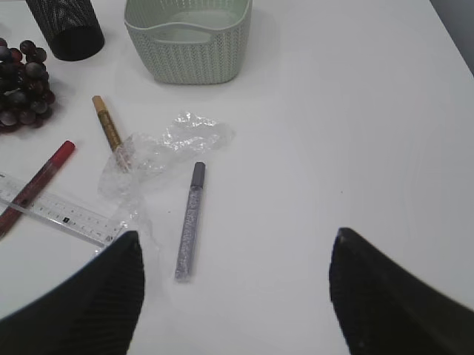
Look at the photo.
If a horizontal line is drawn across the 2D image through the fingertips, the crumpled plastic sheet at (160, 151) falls above it.
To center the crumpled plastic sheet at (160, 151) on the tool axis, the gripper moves 8.3 cm to the left and 9.0 cm down.
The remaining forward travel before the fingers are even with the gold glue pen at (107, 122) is 32.6 cm.
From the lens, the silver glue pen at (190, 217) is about 35.9 cm away.
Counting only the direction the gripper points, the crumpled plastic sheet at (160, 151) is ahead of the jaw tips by 29.8 cm.
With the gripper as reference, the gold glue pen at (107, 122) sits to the left.
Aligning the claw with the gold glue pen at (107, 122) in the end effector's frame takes 14.8 cm to the left and 6.4 cm down.
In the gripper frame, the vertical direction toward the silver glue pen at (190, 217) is down.
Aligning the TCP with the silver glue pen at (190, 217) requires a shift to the left.
